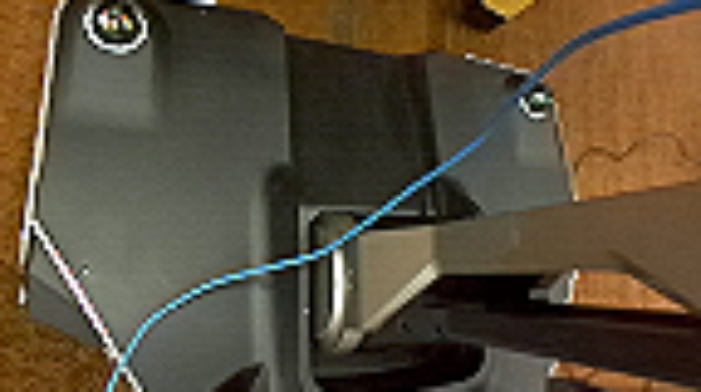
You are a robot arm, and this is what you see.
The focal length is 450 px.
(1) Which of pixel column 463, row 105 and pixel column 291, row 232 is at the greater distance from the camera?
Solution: Pixel column 463, row 105
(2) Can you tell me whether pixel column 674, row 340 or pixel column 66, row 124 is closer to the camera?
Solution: Pixel column 674, row 340
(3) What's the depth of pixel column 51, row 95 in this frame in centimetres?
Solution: 37.8cm
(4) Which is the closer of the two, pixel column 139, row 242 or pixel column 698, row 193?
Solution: Pixel column 698, row 193
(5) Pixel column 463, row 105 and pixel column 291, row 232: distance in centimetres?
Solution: 31.2cm
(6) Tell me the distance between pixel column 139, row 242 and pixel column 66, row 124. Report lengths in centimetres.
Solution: 12.1cm
